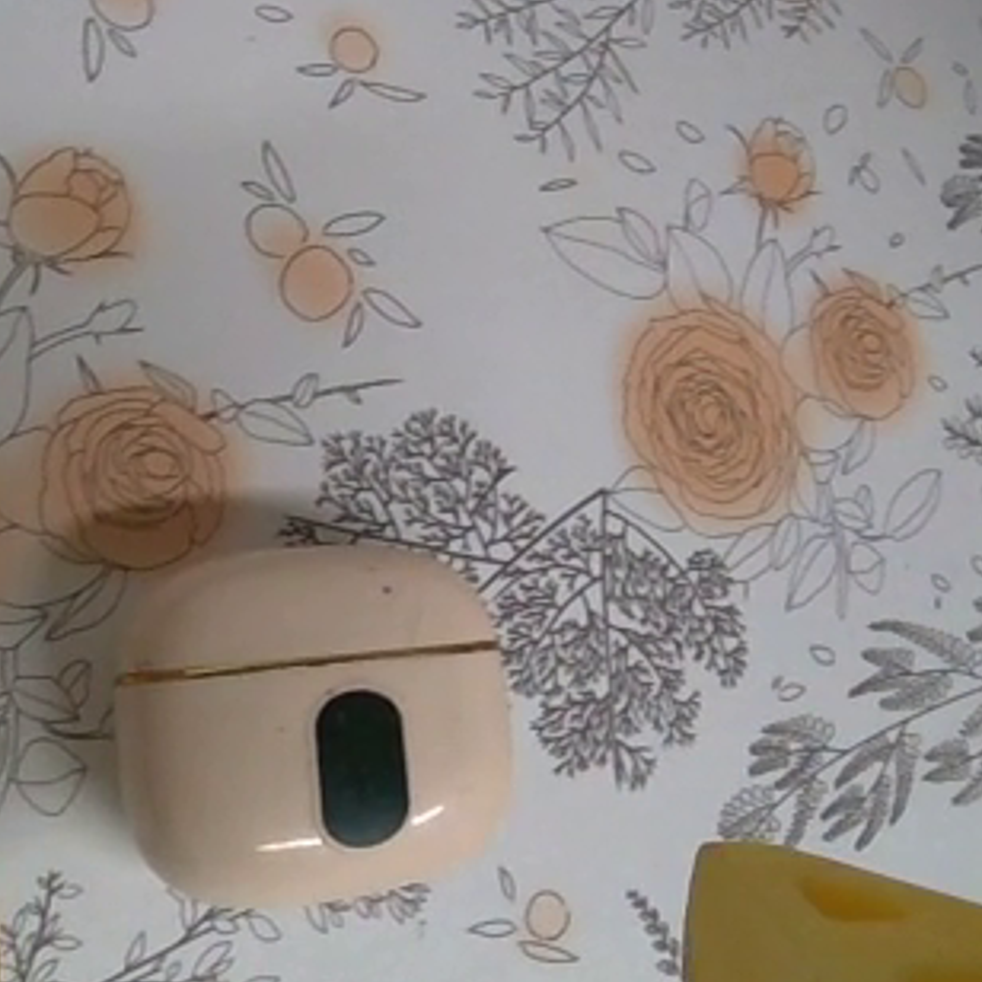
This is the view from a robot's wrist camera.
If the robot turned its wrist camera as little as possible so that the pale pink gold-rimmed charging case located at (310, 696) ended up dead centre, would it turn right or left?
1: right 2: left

2

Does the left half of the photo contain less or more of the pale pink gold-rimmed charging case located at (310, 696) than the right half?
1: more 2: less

1

